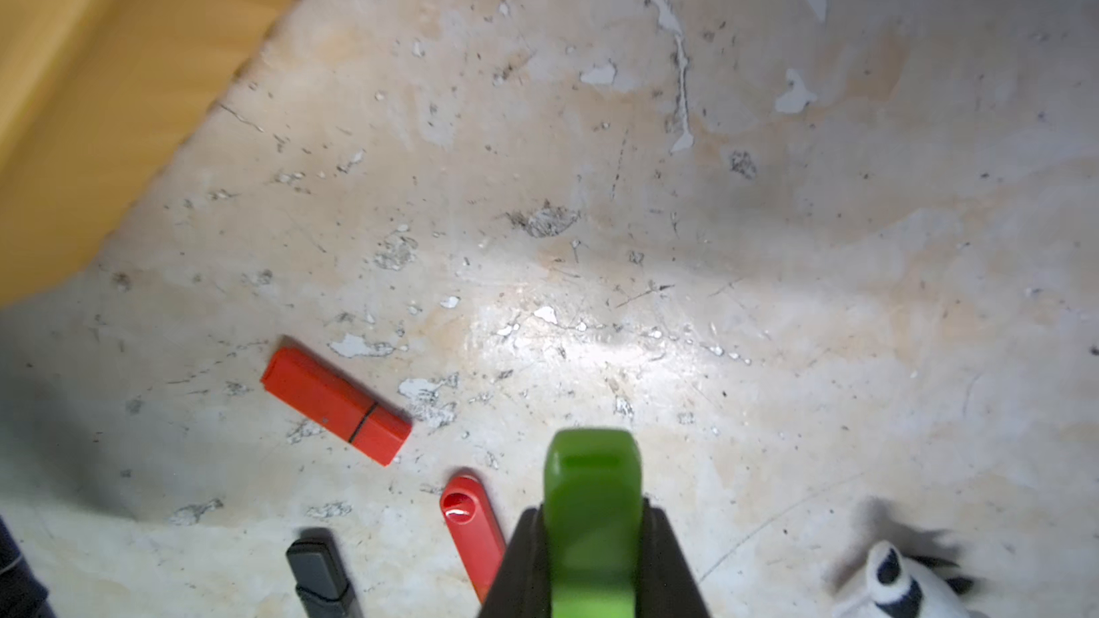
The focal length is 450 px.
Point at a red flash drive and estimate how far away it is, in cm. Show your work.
Location: (299, 380)
Edge pixels: (271, 361), (400, 447)
Apparent size = √((400 − 271)² + (447 − 361)²) = 155 px
Actual size ≈ 5.4 cm
Depth = focal length × actual size ÷ apparent size = 450 × 5.4 ÷ 155 = 15.7 cm
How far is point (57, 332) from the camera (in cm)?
17.1
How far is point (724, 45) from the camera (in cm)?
13.0
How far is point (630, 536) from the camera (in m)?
0.080
